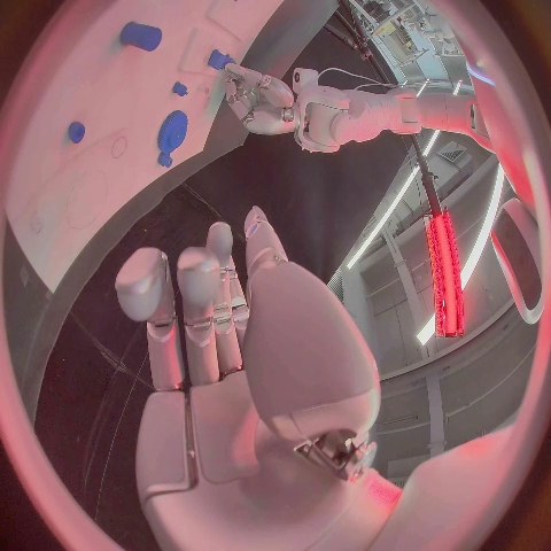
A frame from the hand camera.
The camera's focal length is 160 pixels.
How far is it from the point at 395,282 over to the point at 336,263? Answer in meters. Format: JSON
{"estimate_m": 1.83}
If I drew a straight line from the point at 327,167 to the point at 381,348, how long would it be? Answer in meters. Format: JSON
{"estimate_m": 2.45}
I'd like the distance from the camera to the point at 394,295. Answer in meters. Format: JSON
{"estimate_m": 2.26}
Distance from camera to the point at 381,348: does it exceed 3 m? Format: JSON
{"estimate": false}
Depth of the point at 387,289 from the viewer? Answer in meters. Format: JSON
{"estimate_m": 2.37}
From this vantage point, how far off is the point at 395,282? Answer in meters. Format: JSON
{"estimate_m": 2.25}
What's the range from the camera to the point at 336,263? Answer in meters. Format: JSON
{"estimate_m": 1.41}
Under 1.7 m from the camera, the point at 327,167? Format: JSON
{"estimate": true}
